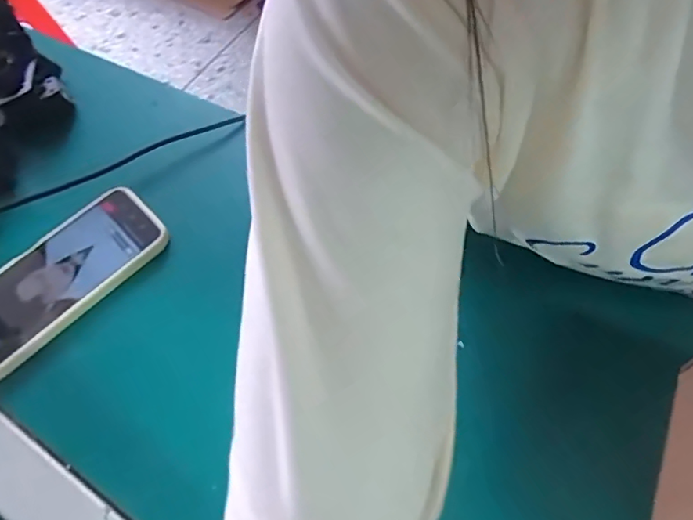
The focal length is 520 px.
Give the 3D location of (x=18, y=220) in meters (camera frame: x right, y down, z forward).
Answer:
(-0.266, -0.034, 0.417)

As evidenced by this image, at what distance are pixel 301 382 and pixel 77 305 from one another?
31.0 cm

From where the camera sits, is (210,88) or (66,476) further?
(210,88)

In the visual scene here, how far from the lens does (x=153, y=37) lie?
169.3cm

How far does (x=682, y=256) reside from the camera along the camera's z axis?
0.242 meters

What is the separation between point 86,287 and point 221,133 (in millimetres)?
175

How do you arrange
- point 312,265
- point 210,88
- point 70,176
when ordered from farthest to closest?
point 210,88 > point 70,176 > point 312,265

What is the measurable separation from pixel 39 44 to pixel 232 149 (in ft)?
0.775

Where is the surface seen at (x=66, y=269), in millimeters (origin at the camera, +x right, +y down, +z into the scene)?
(-216, 6, 400)

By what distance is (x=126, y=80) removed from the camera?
0.508 metres

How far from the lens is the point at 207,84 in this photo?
61.62 inches

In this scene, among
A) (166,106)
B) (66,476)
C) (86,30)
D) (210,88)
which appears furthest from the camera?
(86,30)

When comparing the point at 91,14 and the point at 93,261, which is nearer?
the point at 93,261

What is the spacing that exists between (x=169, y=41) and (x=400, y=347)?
5.958 feet

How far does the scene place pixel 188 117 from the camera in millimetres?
484

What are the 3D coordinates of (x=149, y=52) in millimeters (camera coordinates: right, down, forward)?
(-662, -700, 1672)

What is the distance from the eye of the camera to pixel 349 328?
0.468 ft

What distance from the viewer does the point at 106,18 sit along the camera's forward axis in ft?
5.672

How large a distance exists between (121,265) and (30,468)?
0.145 metres

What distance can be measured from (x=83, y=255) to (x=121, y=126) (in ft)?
0.486

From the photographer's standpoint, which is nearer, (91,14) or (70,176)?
(70,176)

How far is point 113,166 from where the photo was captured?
0.441 metres

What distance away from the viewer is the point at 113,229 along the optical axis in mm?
416
